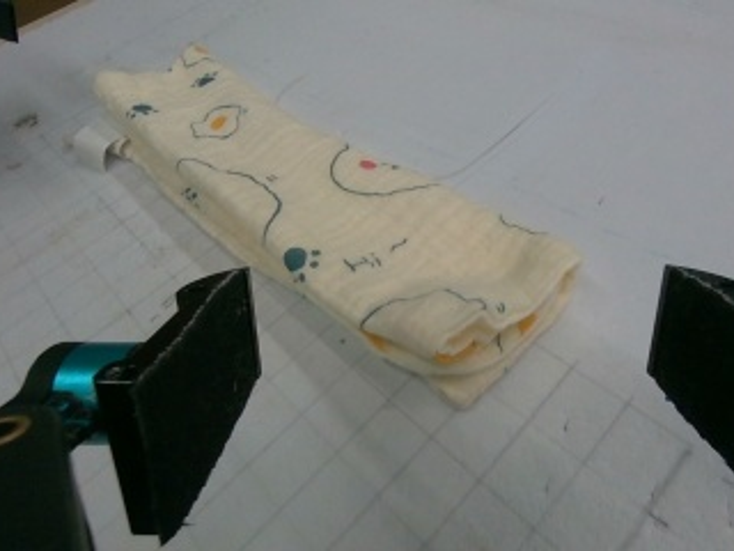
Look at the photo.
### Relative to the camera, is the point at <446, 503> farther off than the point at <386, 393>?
no

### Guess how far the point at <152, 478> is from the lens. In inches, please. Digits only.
2.7

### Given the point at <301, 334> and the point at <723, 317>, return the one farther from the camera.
point at <301, 334>

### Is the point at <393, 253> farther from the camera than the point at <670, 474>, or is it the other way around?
point at <393, 253>

